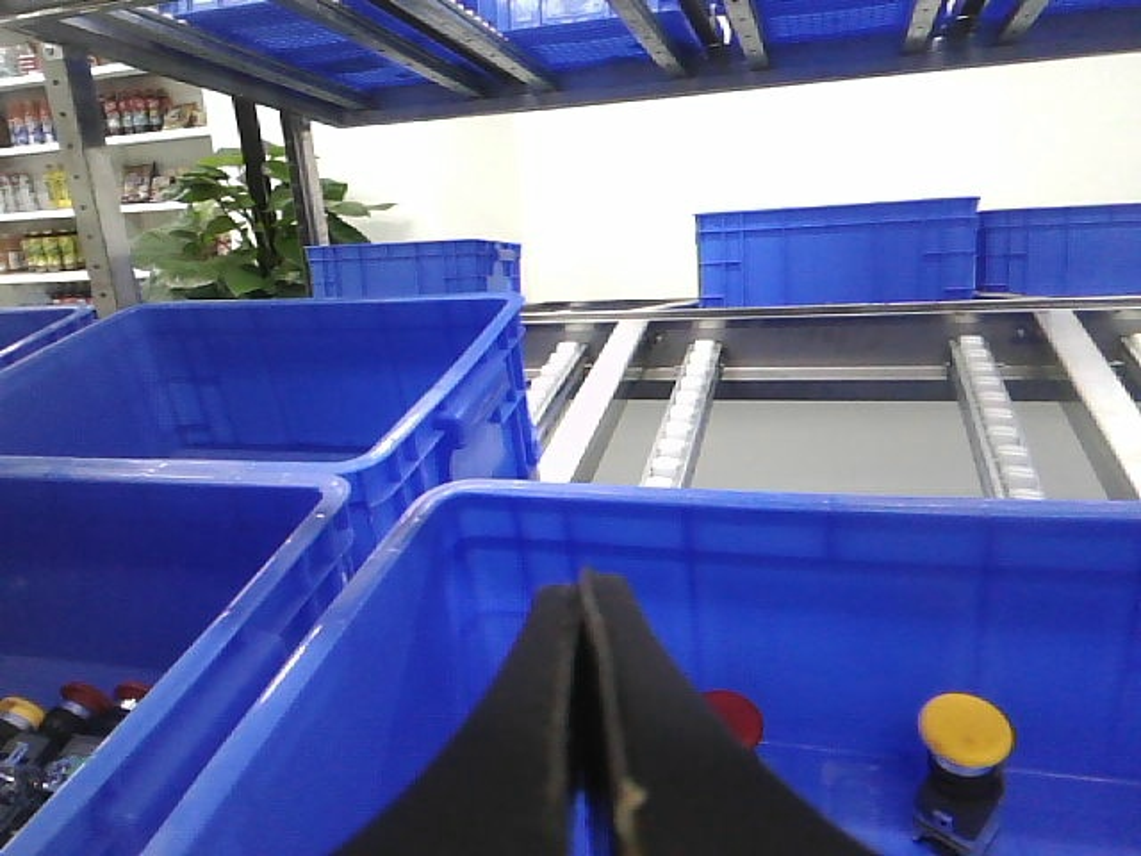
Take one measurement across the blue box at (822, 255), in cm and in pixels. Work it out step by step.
Actual span ≈ 42.1 cm
Edge pixels: (700, 261), (976, 248)
Span in pixels = √((976 − 700)² + (261 − 248)²) = 276 px
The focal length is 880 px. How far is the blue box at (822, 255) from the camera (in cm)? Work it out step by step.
Distance from the camera = focal length × actual span ÷ span in pixels = 880 × 42.1 ÷ 276 = 134.2 cm
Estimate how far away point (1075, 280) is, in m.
1.641
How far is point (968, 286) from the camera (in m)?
1.374
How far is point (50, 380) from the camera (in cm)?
79.3
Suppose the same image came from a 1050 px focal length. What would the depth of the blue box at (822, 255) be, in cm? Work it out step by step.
Distance from the camera = focal length × actual span ÷ span in pixels = 1050 × 42.1 ÷ 276 = 160.2 cm
